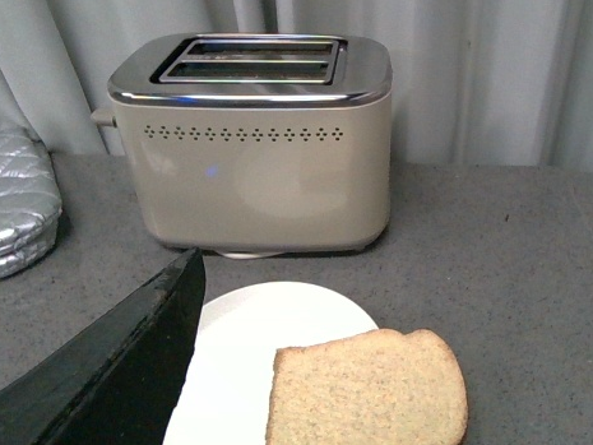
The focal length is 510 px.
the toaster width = 0.239 m
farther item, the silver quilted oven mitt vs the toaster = the silver quilted oven mitt
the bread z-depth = 0.356 m
